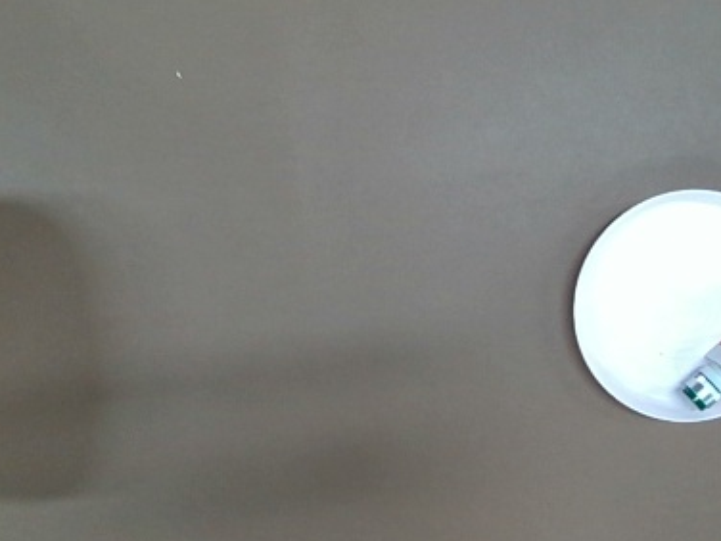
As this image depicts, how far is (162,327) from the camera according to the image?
0.630m

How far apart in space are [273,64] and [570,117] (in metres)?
0.237

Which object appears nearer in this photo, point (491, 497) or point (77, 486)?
point (491, 497)

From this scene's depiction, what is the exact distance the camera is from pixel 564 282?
58.9cm

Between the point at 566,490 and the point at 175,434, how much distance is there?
1.094 feet

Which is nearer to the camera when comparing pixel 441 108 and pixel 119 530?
pixel 441 108

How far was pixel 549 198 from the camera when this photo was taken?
0.587 meters

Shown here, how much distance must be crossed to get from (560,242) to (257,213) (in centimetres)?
24.5

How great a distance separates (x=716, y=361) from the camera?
1.838 feet

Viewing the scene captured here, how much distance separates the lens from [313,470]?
24.49 inches

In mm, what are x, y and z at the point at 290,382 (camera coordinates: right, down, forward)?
(-57, 94, 620)

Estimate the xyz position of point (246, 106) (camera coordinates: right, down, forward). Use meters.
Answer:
(-0.088, -0.128, 0.611)

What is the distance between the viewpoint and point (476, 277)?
1.960 feet

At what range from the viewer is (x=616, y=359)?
22.96 inches

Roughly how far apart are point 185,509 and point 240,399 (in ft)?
0.360

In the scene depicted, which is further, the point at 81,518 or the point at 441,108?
the point at 81,518

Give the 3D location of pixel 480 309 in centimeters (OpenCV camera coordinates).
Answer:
(9.8, 3.2, 59.8)

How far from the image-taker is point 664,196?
1.839 feet

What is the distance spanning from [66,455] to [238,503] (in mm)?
153

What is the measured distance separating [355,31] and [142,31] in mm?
168

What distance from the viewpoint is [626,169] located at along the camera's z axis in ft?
1.900
